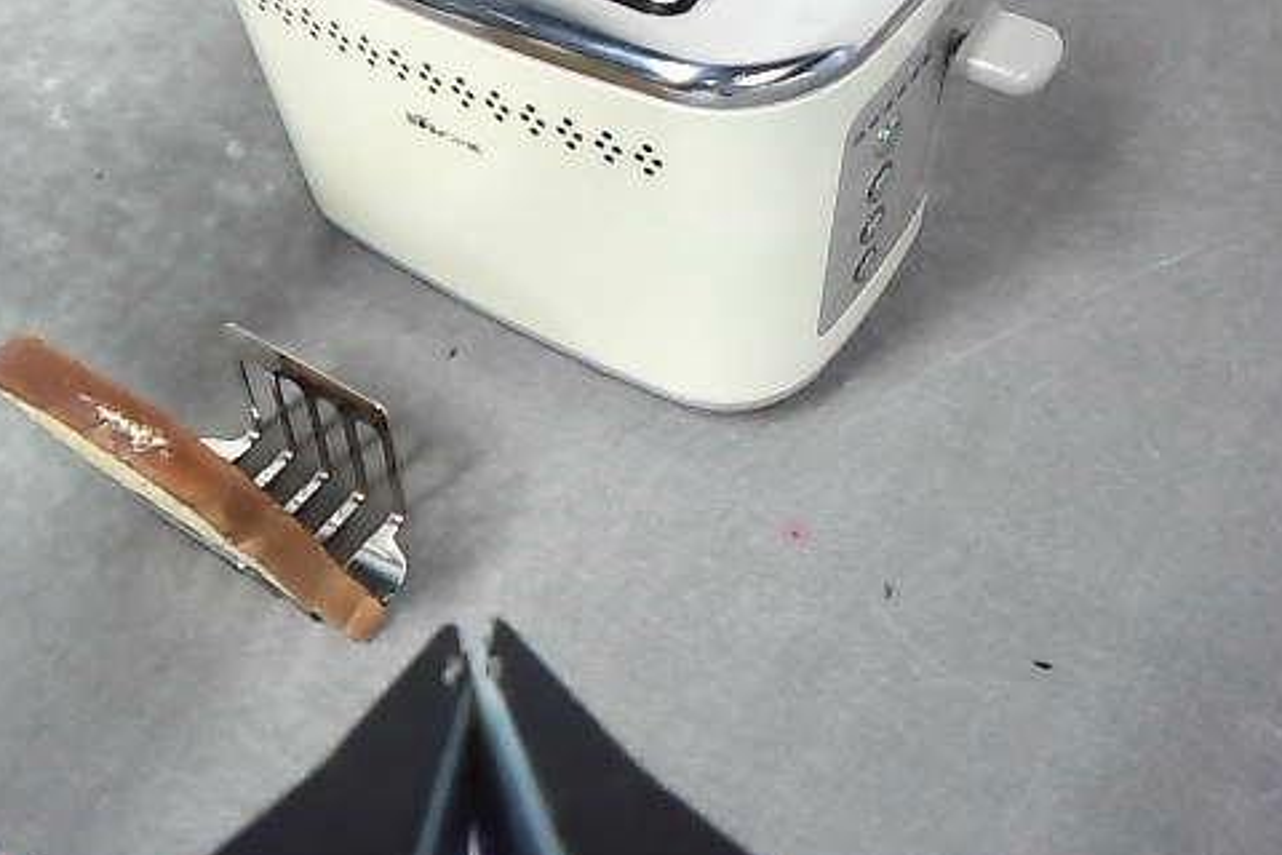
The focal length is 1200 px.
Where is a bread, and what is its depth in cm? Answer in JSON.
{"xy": [89, 412], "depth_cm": 33.5}
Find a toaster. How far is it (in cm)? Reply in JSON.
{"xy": [610, 49], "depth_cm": 33.1}
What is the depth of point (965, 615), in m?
0.416
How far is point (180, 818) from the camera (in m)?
0.420
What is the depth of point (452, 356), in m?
0.506
